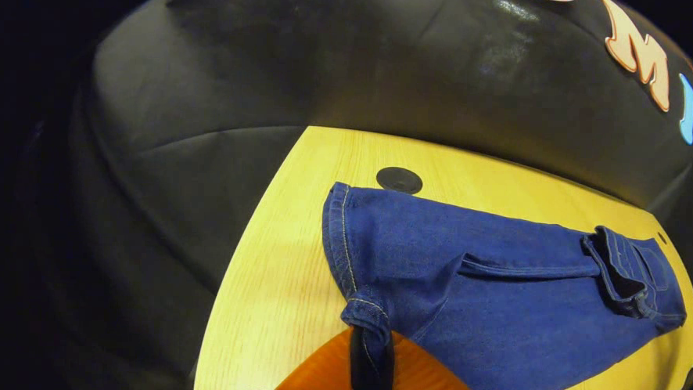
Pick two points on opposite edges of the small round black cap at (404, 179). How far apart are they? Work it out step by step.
Actual size ≈ 5.6 cm
Endpoints: (376, 174), (422, 183)
Apparent size = √((422 - 376)² + (183 - 174)²) = 47 px
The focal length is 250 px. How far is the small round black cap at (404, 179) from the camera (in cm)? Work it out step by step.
Distance = focal length × actual size / apparent size = 250 × 5.6 / 47 = 29.8 cm
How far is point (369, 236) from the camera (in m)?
0.199
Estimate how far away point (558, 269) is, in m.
0.206
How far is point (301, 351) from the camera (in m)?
0.137
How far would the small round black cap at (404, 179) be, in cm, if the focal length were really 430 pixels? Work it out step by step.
Distance = focal length × actual size / apparent size = 430 × 5.6 / 47 = 51.2 cm
